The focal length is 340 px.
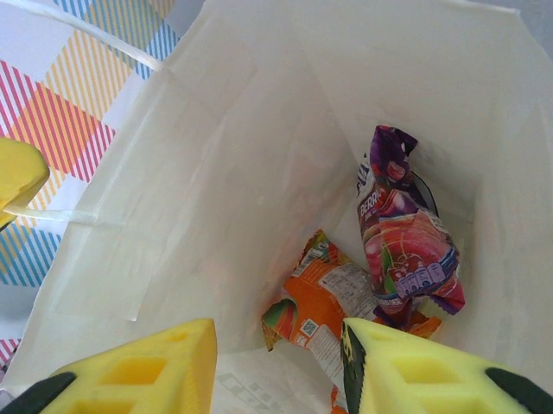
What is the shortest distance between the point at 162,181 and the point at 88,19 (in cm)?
36.3

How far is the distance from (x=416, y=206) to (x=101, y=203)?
19.6cm

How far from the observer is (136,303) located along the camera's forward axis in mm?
172

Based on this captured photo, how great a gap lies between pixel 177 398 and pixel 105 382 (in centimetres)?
1.4

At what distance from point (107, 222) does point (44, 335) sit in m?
0.052

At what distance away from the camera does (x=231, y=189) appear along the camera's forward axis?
225 millimetres

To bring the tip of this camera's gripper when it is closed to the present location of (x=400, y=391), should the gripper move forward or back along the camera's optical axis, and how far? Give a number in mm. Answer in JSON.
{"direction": "back", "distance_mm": 36}

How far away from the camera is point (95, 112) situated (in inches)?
18.38

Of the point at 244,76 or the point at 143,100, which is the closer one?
the point at 143,100

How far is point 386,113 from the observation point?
224 millimetres

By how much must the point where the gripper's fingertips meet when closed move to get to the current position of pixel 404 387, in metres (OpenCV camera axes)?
(0.021, -0.004, -0.035)

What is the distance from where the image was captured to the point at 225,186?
8.65 inches

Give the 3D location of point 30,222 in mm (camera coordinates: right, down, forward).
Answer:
(-327, 19, 455)

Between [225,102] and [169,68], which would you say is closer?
[169,68]

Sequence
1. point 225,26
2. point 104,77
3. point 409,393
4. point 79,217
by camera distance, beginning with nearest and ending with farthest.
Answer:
point 409,393
point 79,217
point 225,26
point 104,77

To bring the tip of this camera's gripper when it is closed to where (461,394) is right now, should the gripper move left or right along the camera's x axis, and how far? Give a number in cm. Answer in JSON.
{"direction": "right", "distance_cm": 3.0}

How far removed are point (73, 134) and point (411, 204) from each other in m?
0.438

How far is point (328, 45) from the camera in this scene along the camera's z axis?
0.179m

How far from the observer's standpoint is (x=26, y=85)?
392 mm

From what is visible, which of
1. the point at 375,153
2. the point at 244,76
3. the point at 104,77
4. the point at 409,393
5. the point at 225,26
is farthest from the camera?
the point at 104,77

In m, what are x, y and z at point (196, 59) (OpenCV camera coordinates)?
(-0.039, -0.076, 0.172)

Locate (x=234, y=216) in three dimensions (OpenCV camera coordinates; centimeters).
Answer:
(-2.6, 0.5, 23.6)

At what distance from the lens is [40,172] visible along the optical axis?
0.152 meters

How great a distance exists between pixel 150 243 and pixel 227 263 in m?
0.075

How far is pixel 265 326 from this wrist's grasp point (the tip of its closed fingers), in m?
0.229

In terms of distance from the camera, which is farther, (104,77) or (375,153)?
(104,77)

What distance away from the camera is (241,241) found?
25.2 centimetres
